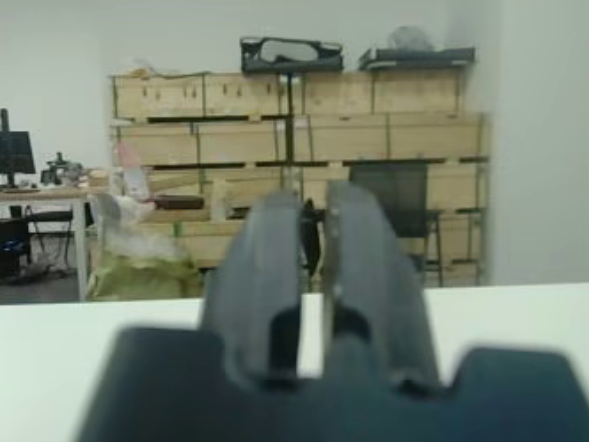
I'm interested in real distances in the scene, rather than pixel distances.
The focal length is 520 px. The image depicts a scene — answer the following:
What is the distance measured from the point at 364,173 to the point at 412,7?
114.1 cm

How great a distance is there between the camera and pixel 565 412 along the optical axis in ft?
0.178

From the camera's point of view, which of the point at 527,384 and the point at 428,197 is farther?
the point at 428,197

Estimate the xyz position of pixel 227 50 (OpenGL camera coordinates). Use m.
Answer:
(-0.386, 0.990, -3.096)

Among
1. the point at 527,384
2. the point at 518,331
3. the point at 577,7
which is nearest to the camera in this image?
the point at 527,384

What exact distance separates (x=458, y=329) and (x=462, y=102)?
2.452 m

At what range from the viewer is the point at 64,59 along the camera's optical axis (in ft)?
15.218

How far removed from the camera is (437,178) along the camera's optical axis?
2656mm

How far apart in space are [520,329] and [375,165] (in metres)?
2.097

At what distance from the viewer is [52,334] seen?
56.7cm

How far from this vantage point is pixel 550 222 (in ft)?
8.200

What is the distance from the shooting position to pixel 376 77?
2775 mm

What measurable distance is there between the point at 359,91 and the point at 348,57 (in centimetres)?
38.3

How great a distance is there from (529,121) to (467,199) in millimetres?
470

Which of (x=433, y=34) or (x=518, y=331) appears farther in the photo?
(x=433, y=34)

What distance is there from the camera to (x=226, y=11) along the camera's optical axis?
10.096ft

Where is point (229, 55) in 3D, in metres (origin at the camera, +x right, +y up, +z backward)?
(-0.376, 0.961, -3.100)

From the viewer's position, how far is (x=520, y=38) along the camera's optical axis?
2406 mm

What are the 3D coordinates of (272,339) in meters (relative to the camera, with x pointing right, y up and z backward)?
(-0.003, -0.016, -0.071)

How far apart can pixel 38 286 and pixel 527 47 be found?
3526mm

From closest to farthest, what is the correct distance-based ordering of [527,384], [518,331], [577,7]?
[527,384] → [518,331] → [577,7]

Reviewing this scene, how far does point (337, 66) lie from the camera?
2.783m

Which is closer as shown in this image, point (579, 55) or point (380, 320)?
point (380, 320)
